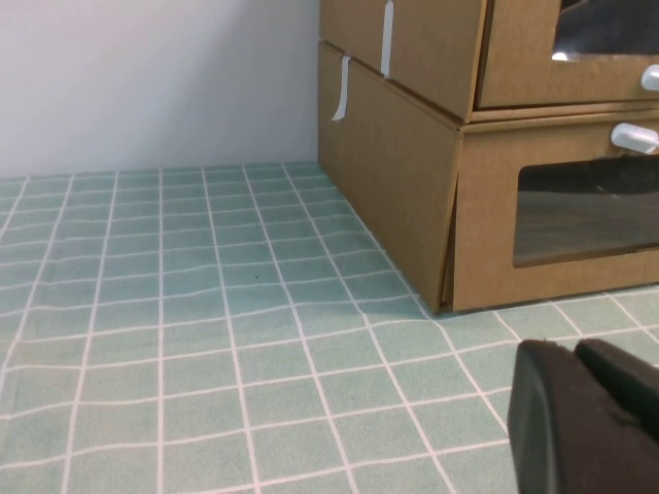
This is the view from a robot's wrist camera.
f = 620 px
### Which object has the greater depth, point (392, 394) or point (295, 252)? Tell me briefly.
point (295, 252)

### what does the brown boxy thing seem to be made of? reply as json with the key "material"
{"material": "cardboard"}

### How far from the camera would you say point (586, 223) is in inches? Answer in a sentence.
The camera is 17.5 inches from point (586, 223).

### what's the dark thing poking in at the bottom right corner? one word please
gripper

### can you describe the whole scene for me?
a green surface with a grid of pale lines stretches back to a plain pale wall. on the right there's a brown boxy structure with dark openings and white knob-like bits on its front. part of a dark gripper shows in the bottom right corner, and most of the green surface is empty.

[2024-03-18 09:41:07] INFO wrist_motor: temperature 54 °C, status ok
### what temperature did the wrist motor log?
54 °C

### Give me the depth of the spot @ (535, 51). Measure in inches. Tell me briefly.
Close to 14.4 inches.

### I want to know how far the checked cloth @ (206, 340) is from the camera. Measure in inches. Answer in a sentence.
I'd estimate 16.2 inches.

